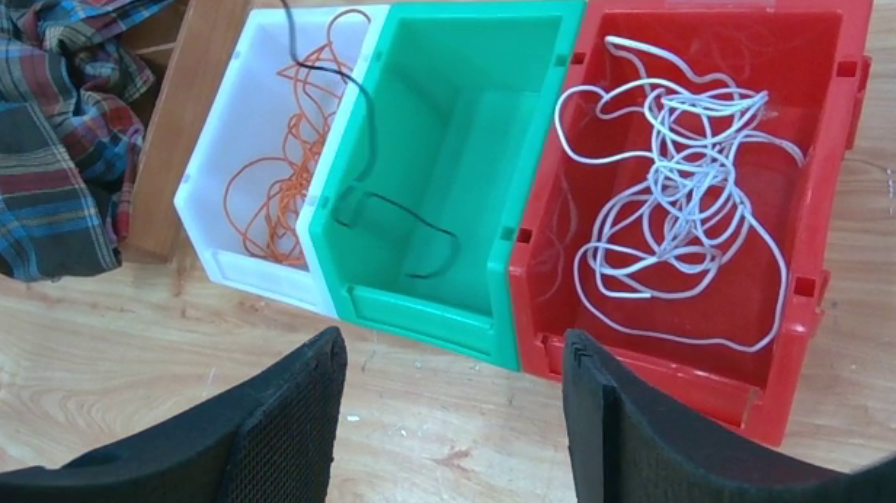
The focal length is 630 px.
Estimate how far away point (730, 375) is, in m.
0.292
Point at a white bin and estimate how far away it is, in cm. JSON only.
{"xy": [252, 108], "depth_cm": 42.0}
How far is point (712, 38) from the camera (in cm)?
28.4
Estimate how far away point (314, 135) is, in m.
0.461
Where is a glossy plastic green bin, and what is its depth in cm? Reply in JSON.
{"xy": [415, 221], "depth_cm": 40.0}
